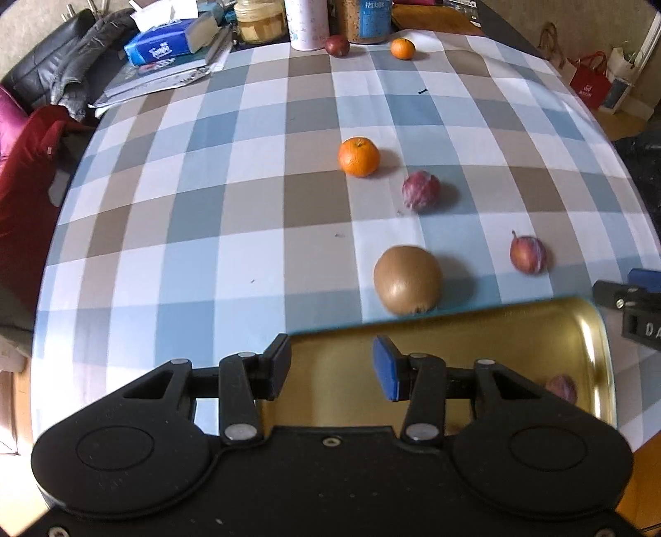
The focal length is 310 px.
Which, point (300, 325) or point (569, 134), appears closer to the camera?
point (300, 325)

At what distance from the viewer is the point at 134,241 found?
0.289 m

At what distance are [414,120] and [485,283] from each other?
8.30 inches

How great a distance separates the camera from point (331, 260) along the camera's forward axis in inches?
10.58

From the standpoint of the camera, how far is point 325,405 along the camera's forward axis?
8.74 inches

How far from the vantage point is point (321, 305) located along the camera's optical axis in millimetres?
255

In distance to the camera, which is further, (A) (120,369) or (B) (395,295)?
(A) (120,369)

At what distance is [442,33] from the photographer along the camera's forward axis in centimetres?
40.2

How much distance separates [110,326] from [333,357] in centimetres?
23.1

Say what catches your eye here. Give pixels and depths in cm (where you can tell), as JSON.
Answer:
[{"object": "gold tray", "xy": [495, 326], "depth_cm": 23.6}, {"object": "plum", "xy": [560, 388]}]

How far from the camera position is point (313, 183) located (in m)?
0.301

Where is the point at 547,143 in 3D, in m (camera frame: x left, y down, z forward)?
(-0.290, -0.171, 0.318)

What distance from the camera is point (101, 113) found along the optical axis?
0.411 metres

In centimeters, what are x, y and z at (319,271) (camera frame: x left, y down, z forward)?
(1.2, 0.2, 26.6)

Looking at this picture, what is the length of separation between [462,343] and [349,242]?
0.132 m

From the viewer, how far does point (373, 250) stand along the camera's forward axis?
0.271 meters

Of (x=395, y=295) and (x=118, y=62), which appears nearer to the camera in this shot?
(x=395, y=295)

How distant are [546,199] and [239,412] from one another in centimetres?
36.3
